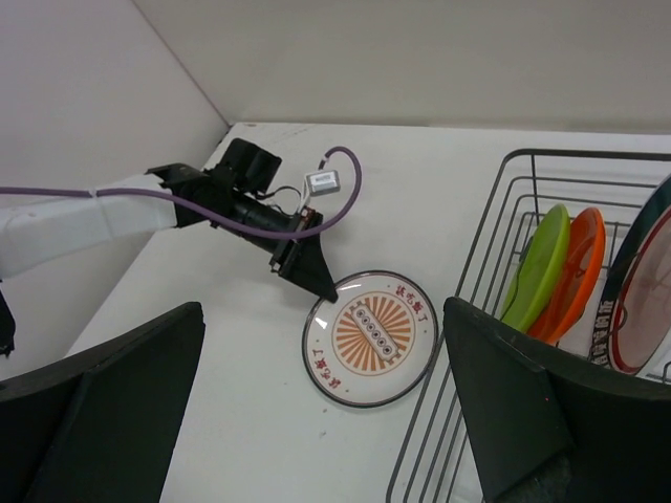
[request] What depth would a depth sensor at the camera report for the spot at x=539, y=289 (cm)?
[reply] It's about 35.5 cm away.
[request] What distance is the spot at x=142, y=135 from the camera at (cm)?
[reply] The depth is 84.3 cm.
[request] Work out how far the spot at x=440, y=46 is from the camera's viewpoint. Give it in cm.
[reply] The spot at x=440, y=46 sits about 58.5 cm away.
[request] quick q: the spot at x=510, y=309 farther from cam than the spot at x=175, y=161?
[reply] no
[request] i need the depth for the spot at x=223, y=200
Give it in cm.
[reply] It's 52.0 cm away.
